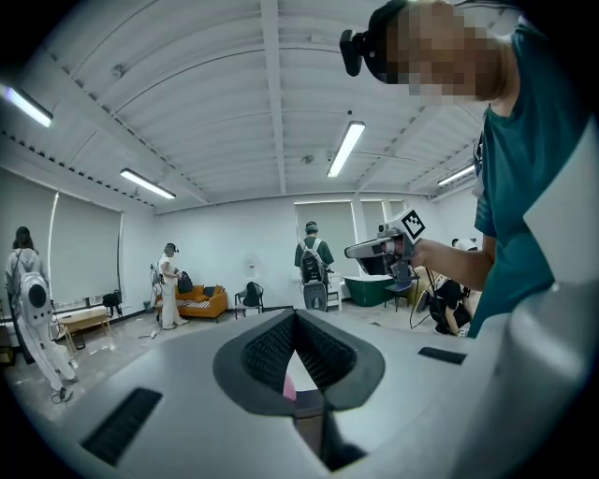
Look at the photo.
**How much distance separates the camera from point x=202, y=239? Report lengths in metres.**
3.44 m

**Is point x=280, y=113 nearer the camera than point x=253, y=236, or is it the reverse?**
Point x=280, y=113

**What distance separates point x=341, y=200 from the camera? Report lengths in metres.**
3.88 m

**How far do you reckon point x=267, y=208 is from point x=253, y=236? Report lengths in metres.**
0.84 m

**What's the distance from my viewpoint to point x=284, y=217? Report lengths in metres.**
3.68 m

